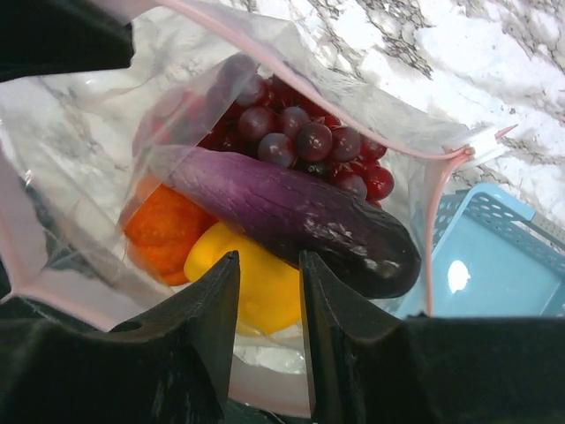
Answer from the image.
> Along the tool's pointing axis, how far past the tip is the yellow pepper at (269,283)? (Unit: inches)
0.3 inches.
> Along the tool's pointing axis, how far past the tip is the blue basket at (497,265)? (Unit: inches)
5.1 inches.
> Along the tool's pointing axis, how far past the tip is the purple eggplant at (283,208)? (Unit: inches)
0.8 inches.
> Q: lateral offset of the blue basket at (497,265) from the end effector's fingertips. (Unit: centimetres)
25.4 centimetres right.
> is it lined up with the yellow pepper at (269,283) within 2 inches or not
Yep.
